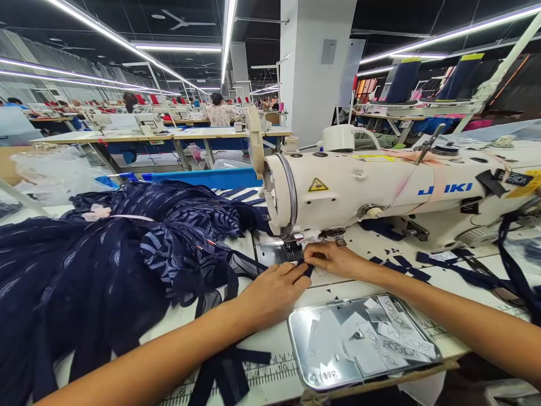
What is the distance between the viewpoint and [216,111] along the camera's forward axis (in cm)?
266.2

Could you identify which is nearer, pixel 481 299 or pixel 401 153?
pixel 401 153

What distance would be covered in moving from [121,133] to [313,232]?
2.404 m

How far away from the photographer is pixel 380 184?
0.186 metres

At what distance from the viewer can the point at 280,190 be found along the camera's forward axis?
0.570 ft

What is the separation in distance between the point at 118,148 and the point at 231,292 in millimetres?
2231

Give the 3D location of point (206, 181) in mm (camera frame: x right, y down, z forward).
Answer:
(-280, -121, 782)

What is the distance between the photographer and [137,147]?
176.3 centimetres

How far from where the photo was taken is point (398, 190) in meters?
0.189

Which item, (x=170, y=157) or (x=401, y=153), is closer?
(x=401, y=153)

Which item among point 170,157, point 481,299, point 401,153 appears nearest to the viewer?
point 401,153

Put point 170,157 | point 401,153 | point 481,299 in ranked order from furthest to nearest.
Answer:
point 170,157, point 481,299, point 401,153

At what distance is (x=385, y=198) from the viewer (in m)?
0.190

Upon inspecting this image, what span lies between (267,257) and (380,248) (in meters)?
0.227

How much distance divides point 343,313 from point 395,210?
203mm

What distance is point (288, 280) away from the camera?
249 mm

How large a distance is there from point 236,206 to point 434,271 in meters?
0.398

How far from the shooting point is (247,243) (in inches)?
14.84

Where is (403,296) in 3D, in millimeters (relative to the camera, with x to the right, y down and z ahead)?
(175, 162, 230)

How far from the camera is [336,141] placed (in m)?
0.233

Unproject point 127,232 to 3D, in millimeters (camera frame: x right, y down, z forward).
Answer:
(-241, 66, 304)

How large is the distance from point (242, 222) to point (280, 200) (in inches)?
10.33
